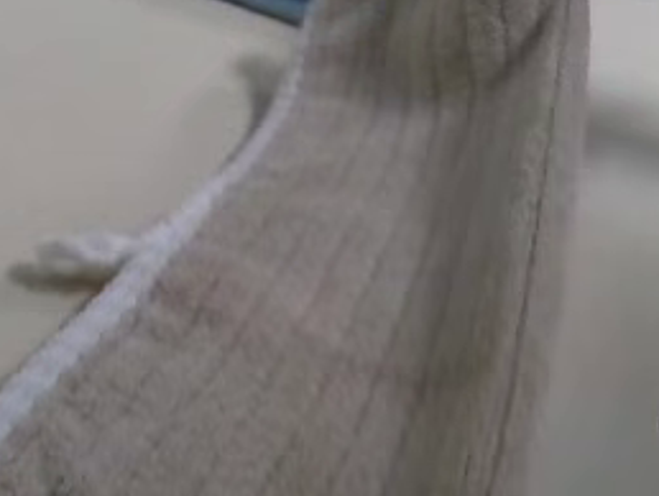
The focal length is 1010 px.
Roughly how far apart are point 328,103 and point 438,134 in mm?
45

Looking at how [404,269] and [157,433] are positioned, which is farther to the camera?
[404,269]

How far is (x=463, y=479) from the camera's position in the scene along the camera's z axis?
0.752ft

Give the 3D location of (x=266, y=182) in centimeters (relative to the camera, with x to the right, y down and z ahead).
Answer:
(-2.1, -2.1, 33.0)

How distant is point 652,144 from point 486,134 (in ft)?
0.35

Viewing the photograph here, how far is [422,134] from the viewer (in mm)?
396

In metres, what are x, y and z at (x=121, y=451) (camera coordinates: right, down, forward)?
(-0.043, 0.042, 0.205)

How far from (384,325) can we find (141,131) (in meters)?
0.12

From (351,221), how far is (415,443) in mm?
101

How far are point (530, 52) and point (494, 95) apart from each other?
0.02 m

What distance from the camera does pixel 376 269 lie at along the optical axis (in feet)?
0.98

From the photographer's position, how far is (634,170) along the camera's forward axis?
427 millimetres

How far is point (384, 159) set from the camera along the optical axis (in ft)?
1.21

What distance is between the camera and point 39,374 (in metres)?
0.22

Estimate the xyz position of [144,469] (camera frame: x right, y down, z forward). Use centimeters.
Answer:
(-3.8, 4.6, 20.2)

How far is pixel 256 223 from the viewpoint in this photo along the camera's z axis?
0.30 metres

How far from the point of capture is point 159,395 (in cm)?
22.4

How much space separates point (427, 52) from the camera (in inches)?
15.87
